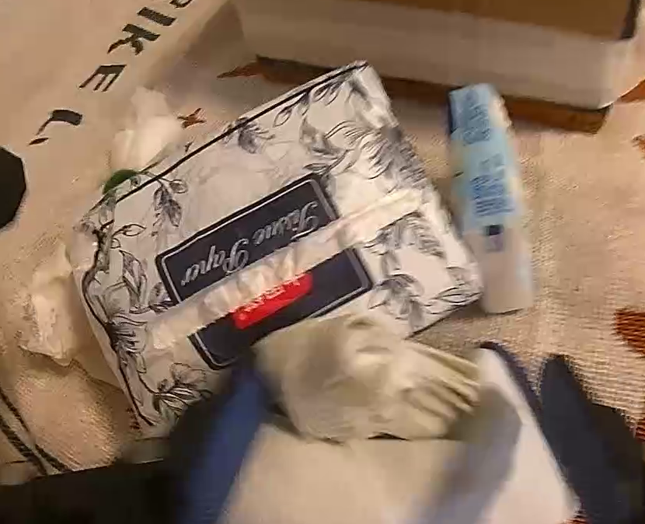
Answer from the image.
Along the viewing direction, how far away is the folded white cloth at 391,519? 3.8 in
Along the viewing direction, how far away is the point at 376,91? 5.4 in
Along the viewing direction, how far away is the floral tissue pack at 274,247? 5.0 in
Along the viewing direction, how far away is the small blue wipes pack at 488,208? 5.1 in
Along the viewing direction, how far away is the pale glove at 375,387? 3.9 in
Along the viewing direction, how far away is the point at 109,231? 5.5 in
